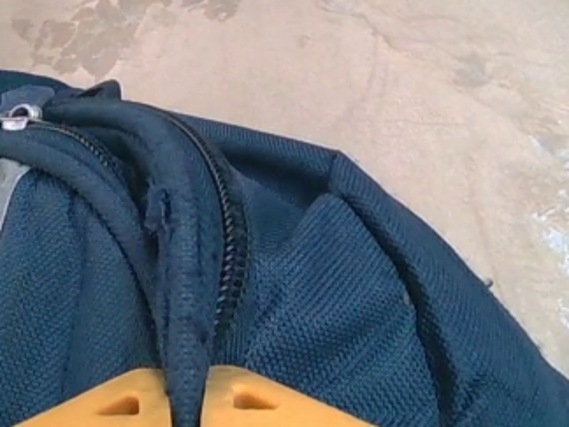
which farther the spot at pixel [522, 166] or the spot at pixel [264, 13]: the spot at pixel [264, 13]
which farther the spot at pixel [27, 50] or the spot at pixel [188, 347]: the spot at pixel [27, 50]
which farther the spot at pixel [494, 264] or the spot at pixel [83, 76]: the spot at pixel [83, 76]
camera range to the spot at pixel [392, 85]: 35 cm
